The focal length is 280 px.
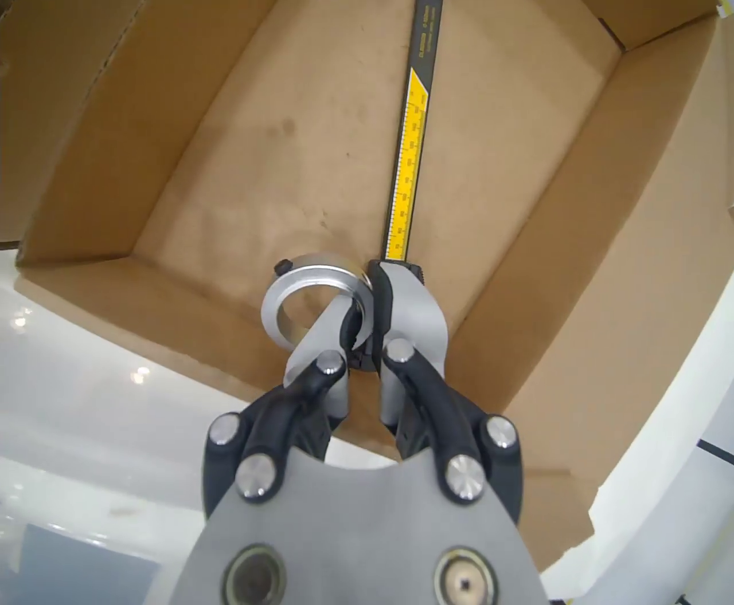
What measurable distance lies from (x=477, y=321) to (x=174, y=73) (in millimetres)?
210

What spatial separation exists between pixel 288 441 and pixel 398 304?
5.7 cm

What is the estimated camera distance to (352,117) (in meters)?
0.156

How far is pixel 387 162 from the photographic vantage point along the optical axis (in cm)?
16.5

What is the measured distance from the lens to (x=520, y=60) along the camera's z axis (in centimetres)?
16.8

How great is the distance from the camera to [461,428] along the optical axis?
6.6 cm

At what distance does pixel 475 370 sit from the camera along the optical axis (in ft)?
0.556

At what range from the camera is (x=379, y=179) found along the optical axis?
0.166 m

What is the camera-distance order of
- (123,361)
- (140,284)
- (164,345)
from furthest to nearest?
(123,361), (140,284), (164,345)

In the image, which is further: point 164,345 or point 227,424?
point 164,345

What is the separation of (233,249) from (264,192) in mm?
38

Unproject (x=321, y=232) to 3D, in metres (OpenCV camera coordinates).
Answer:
(-0.027, -0.035, 0.166)

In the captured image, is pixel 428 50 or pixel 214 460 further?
pixel 428 50

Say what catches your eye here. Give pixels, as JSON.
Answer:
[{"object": "silver metal ring", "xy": [287, 298]}]

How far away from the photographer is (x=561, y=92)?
17.7 centimetres

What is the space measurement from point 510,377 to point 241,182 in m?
0.185

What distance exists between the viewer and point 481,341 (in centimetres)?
17.6

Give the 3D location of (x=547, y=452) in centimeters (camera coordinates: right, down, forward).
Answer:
(11.1, 9.9, 16.1)
